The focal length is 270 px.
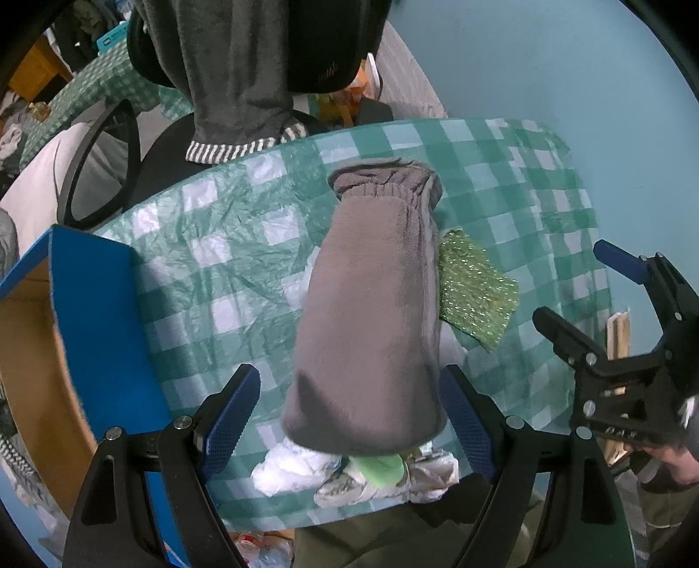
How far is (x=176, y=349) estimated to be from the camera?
21.4 cm

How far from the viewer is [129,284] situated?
7.94 inches

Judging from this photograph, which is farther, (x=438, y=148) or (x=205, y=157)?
(x=205, y=157)

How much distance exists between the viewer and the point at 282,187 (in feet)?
0.74

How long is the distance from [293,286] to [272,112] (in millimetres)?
390

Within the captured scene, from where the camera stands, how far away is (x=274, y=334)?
8.81 inches

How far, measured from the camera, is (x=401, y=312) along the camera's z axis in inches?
6.12

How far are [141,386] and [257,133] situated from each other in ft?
1.50

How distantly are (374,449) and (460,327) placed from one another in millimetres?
136

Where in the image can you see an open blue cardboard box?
(91,306)

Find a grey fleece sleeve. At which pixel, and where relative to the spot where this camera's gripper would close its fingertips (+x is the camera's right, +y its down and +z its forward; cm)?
(375, 314), offset (1.6, -2.3, 2.2)

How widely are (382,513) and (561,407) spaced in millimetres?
266

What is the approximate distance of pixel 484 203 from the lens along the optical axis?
0.24 m

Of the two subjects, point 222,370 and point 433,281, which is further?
point 222,370

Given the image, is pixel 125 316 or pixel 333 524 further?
pixel 333 524

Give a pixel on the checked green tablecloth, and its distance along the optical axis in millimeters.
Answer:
(226,244), 221 millimeters

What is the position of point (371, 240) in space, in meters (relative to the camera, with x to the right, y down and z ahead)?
(0.014, -0.033, 0.158)

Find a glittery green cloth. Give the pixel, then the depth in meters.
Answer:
(474,293), 0.226 meters

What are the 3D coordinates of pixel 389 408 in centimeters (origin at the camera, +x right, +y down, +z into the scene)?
(2.5, 7.0, 15.4)

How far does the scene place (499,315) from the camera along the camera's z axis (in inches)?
9.10

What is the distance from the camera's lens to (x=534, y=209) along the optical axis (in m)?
0.25
